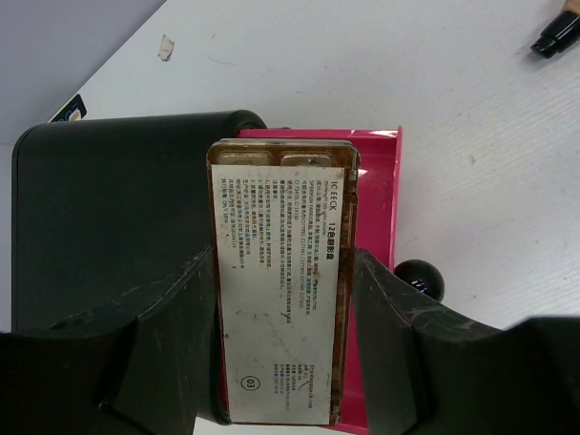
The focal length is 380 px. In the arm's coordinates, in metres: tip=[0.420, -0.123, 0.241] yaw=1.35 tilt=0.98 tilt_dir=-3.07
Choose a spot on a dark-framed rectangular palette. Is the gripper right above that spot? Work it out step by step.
Dark-framed rectangular palette: pixel (278, 220)
Where the gripper would land: (284, 256)
Error right in the picture ≈ 0.005 m
Error up in the picture ≈ 0.014 m
Picture right, in the arm's axes = (cos(yaw), sin(yaw)) = (cos(1.35), sin(1.35)) = (0.219, 0.976)
Picture up, in the arm's axes = (-sin(yaw), cos(yaw)) = (-0.976, 0.219)
Move = error right · picture right + error up · picture up = 0.005 · (0.219, 0.976) + 0.014 · (-0.976, 0.219) = (-0.013, 0.008) m
New position = tip + move = (0.420, -0.123) + (-0.013, 0.008) = (0.407, -0.115) m
Length of the move = √((-0.013)² + 0.008²) = 0.015 m
Lined up (within 0.02 m)? 0.015 < 0.02, so yes
